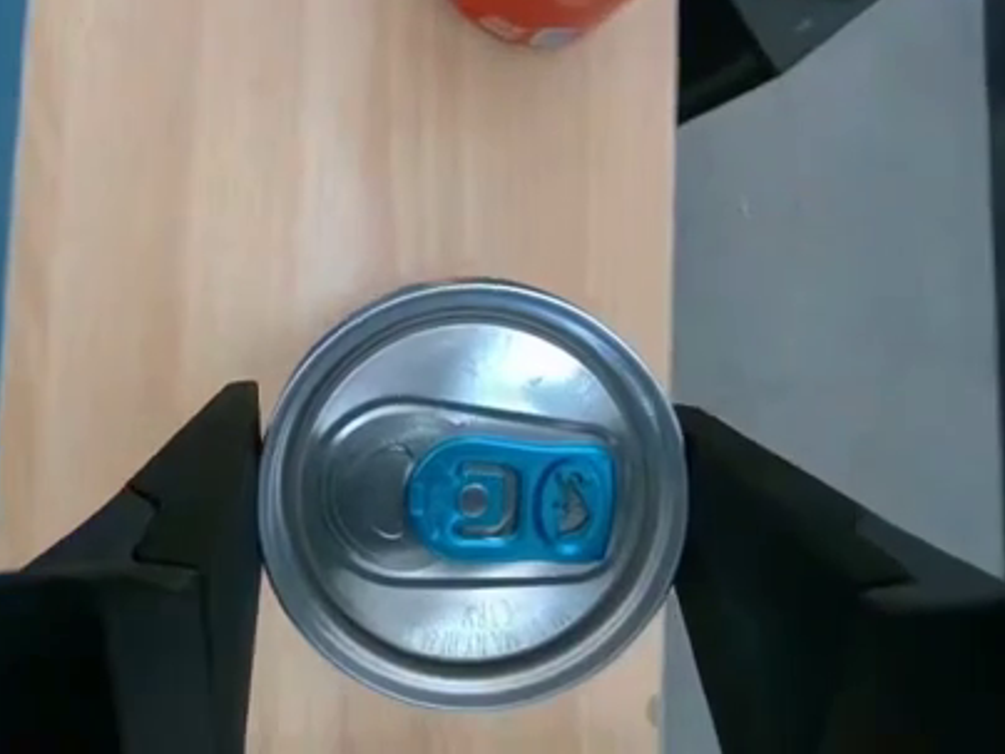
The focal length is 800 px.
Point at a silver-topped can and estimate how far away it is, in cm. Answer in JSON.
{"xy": [473, 471], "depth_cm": 9.0}
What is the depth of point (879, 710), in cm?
6.2
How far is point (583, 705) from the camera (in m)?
0.23
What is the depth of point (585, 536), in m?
0.09
